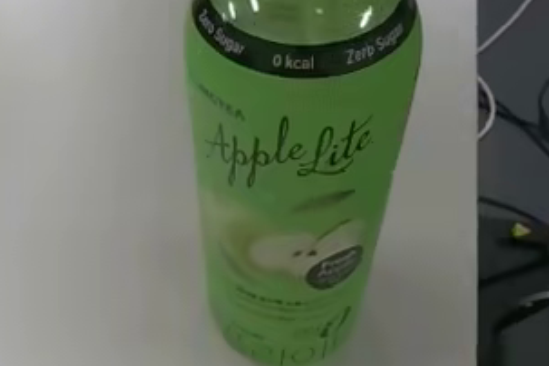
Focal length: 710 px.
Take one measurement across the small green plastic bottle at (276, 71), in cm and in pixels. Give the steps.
Real span: about 6.0 cm
Opposite edges: (186, 51), (411, 101)
Span in pixels = sqrt((411 - 186)^2 + (101 - 51)^2) = 230 px
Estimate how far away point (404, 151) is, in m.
0.375
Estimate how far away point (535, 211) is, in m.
1.334
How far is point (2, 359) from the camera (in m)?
0.294
